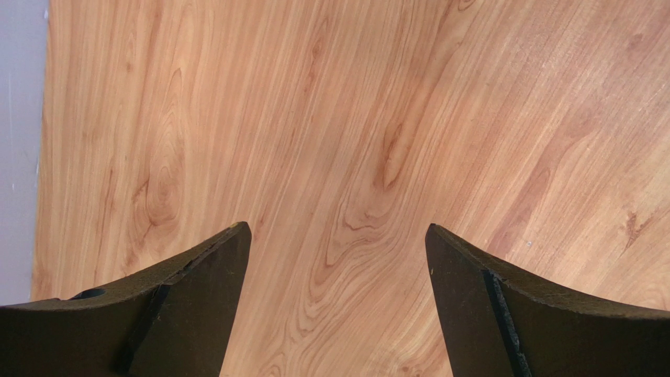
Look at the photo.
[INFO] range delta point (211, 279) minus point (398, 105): -13.4 cm.
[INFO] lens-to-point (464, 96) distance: 22.5 cm.
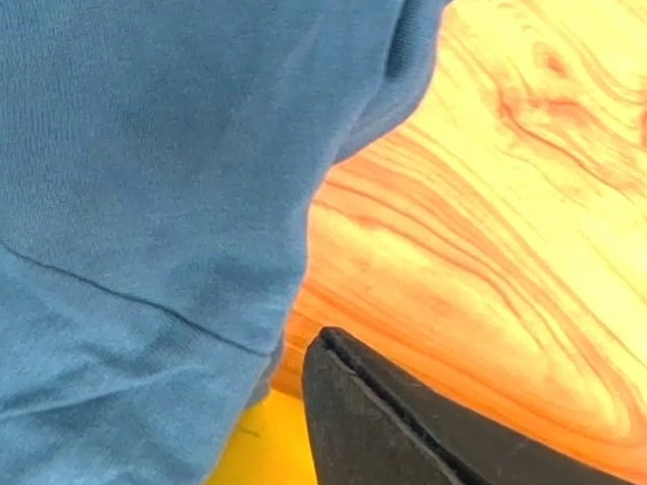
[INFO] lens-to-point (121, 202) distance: 18.2 cm.
